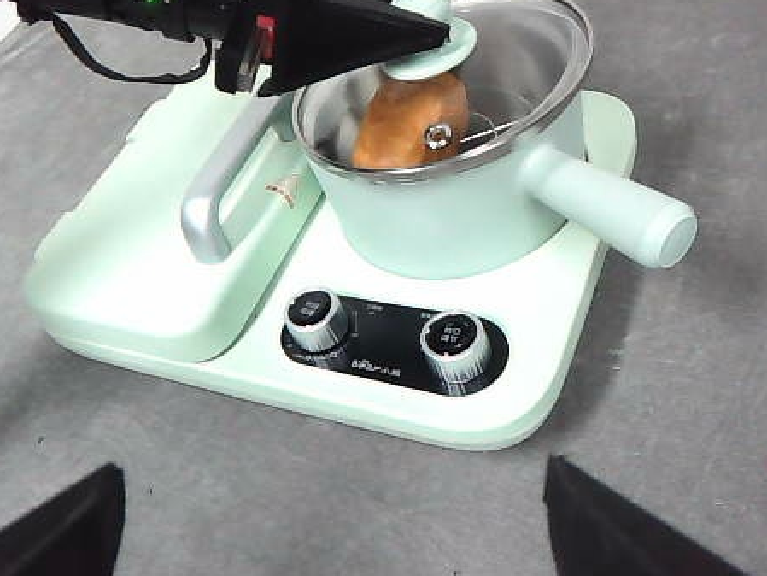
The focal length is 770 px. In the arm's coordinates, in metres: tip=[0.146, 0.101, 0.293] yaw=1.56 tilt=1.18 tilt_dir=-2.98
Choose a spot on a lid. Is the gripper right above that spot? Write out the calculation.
Lid: at (516, 41)
Going straight down, the gripper lands: below the picture
Offset right in the picture ≈ 0.056 m
Offset up in the picture ≈ 0.328 m
Picture right, in the arm's axes = (cos(yaw), sin(yaw)) = (cos(1.56), sin(1.56)) = (0.011, 1.000)
Picture up, in the arm's axes = (-sin(yaw), cos(yaw)) = (-1.000, 0.011)
Move = offset right × picture right + offset up × picture up = 0.056 × (0.011, 1.000) + 0.328 × (-1.000, 0.011) = (-0.327, 0.060) m
New position = tip + move = (0.146, 0.101) + (-0.327, 0.060) = (-0.181, 0.161) m
Distance to move = √((-0.327)² + 0.060²) = 0.332 m
Lined up (within 0.02 m)? 0.332 ≥ 0.02, so no
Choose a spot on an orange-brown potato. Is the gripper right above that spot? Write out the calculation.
Orange-brown potato: at (409, 122)
Going straight down, the gripper lands: below the picture
Offset right in the picture ≈ -0.006 m
Offset up in the picture ≈ 0.283 m
Picture right, in the arm's axes = (cos(yaw), sin(yaw)) = (cos(1.56), sin(1.56)) = (0.011, 1.000)
Picture up, in the arm's axes = (-sin(yaw), cos(yaw)) = (-1.000, 0.011)
Move = offset right × picture right + offset up × picture up = -0.006 × (0.011, 1.000) + 0.283 × (-1.000, 0.011) = (-0.283, -0.003) m
New position = tip + move = (0.146, 0.101) + (-0.283, -0.003) = (-0.137, 0.098) m
Distance to move = √((-0.283)² + (-0.003)²) = 0.283 m
Lined up (within 0.02 m)? 0.283 ≥ 0.02, so no
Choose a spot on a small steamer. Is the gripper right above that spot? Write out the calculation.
Small steamer: at (458, 219)
Going straight down, the gripper lands: below the picture
Offset right in the picture ≈ 0.005 m
Offset up in the picture ≈ 0.241 m
Picture right, in the arm's axes = (cos(yaw), sin(yaw)) = (cos(1.56), sin(1.56)) = (0.011, 1.000)
Picture up, in the arm's axes = (-sin(yaw), cos(yaw)) = (-1.000, 0.011)
Move = offset right × picture right + offset up × picture up = 0.005 × (0.011, 1.000) + 0.241 × (-1.000, 0.011) = (-0.241, 0.008) m
New position = tip + move = (0.146, 0.101) + (-0.241, 0.008) = (-0.095, 0.109) m
Distance to move = √((-0.241)² + 0.008²) = 0.241 m
Lined up (within 0.02 m)? 0.241 ≥ 0.02, so no
